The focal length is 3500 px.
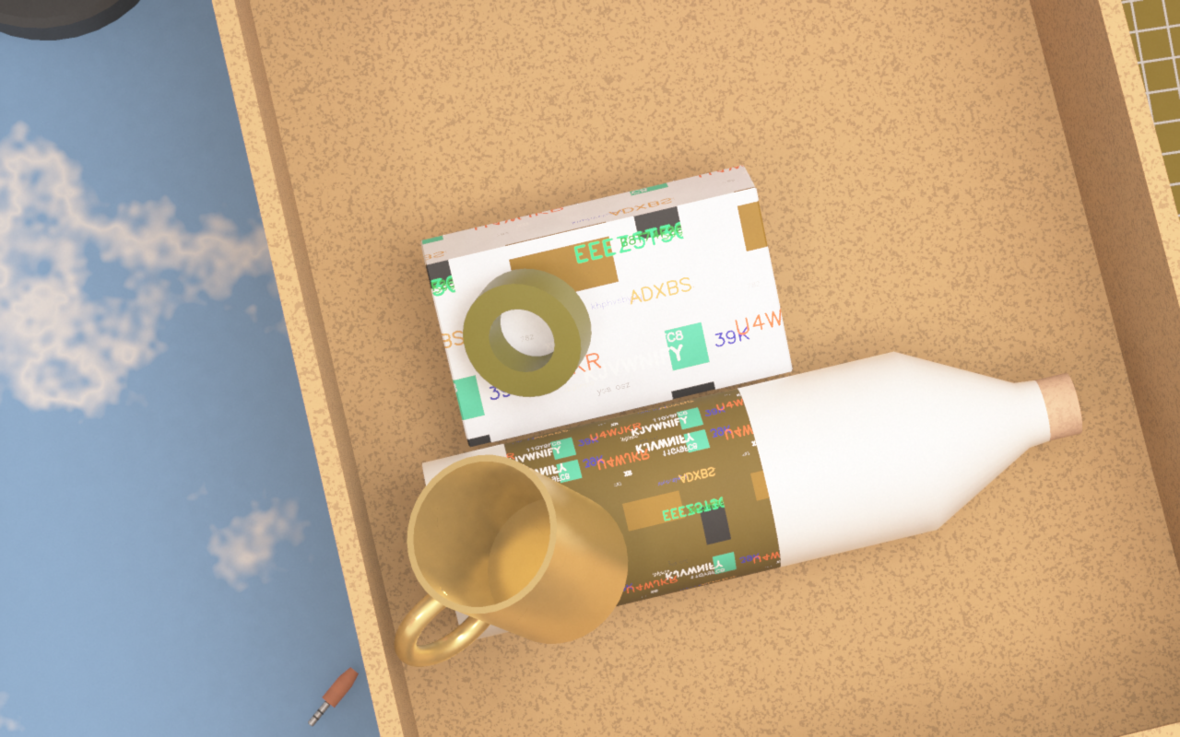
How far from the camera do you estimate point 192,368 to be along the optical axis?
1731 mm

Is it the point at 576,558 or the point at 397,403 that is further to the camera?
the point at 397,403

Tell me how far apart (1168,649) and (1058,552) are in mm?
71

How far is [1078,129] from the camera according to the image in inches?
67.12

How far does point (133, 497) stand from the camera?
1.722 meters

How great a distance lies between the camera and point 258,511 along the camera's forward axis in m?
1.721

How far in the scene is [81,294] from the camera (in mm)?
1736

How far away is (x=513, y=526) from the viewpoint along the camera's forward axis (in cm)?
162.2

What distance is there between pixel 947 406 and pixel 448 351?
0.782ft

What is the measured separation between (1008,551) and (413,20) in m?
0.397

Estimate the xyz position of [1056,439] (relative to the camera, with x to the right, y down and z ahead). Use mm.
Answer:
(230, 35, 1723)

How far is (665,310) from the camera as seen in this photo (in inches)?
66.00

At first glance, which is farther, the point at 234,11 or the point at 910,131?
the point at 910,131

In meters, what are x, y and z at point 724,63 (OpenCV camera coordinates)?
(0.067, -0.153, 1.749)

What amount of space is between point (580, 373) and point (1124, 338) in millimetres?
269

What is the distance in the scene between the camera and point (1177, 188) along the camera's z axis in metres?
2.574
